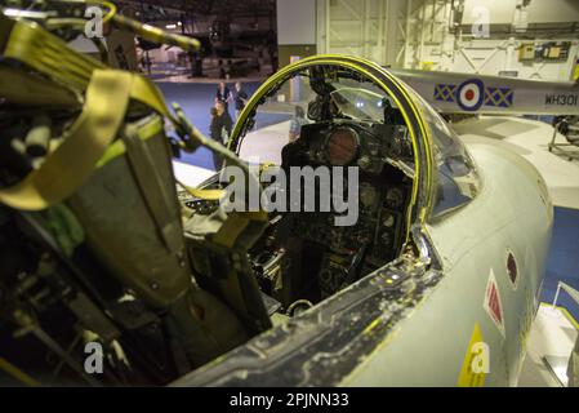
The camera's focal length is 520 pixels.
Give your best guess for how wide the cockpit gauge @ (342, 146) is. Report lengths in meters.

0.13 metres

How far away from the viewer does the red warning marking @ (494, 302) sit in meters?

1.30 metres

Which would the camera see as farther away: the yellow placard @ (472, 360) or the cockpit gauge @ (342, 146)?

the cockpit gauge

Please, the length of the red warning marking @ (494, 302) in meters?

0.17 metres

